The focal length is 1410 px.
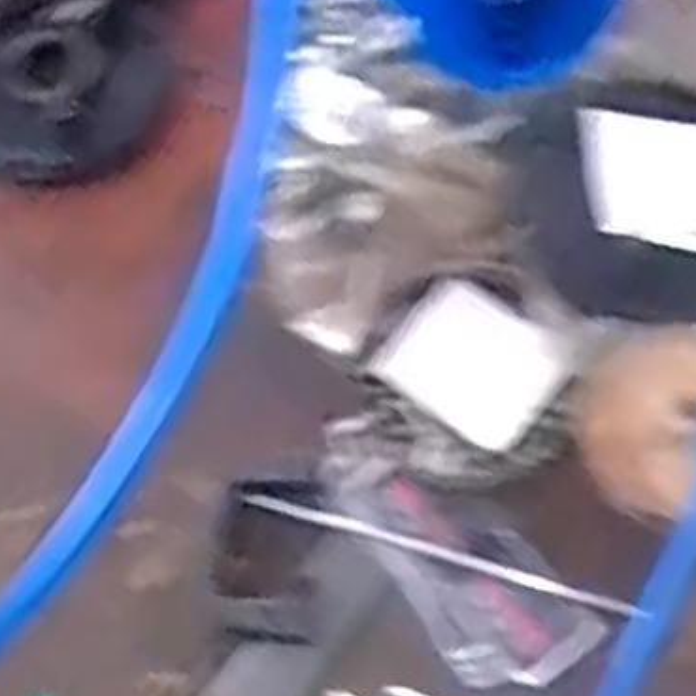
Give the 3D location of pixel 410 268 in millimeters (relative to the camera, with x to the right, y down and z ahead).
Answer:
(29, -36, 644)

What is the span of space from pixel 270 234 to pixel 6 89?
168 mm

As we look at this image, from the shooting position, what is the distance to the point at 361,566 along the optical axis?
61.5 cm

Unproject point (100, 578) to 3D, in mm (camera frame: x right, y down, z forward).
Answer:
(-108, 101, 627)

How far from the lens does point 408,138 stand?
2.106 feet

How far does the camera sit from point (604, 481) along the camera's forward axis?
60.4 cm

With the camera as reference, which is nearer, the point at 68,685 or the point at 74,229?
the point at 68,685

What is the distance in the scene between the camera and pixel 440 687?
0.58 m

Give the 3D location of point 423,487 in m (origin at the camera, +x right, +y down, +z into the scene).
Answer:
(0.034, 0.062, 0.627)

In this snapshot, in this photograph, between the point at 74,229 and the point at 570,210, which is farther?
the point at 74,229

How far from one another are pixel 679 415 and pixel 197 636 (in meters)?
0.23

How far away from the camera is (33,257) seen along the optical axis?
68.5cm

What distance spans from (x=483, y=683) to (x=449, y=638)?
24 mm

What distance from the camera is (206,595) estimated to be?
0.62m

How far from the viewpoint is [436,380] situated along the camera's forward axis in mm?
637

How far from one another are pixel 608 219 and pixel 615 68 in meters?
0.09

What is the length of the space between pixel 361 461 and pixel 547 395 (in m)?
0.09

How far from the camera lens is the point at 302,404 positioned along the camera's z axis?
0.65 m

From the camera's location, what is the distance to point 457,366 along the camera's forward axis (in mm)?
636

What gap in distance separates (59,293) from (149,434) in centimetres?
33.9

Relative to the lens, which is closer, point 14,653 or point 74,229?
point 14,653
